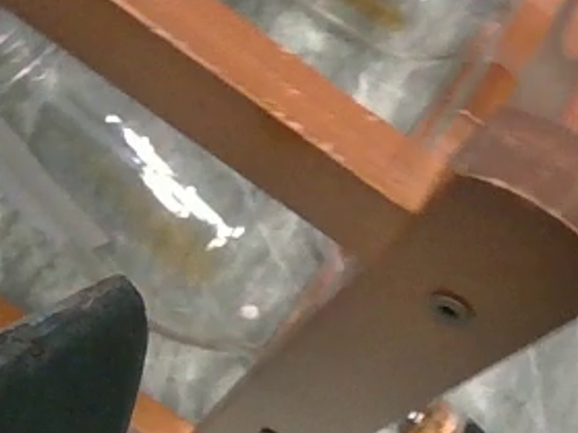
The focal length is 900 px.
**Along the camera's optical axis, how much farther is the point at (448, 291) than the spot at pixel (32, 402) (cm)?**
About 2.9 cm

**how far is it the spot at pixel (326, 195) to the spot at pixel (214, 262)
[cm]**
About 22.9 cm

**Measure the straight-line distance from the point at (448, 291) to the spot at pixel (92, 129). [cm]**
About 25.4 cm

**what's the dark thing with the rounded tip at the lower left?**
It looks like one of the gripper's fingers.

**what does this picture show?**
A close-up of an orange-brown frame corner with a small round fitting on one bar, and clear, shiny material beside it on a mottled grey surface.

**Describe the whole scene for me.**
An orange-brown frame with two bars meeting at a corner fills much of the view, over a mottled grey surface. Something clear and shiny with a bright glare streak lies within the frame on the left. A dark, rounded tip pokes in at the lower left, likely part of the gripper.

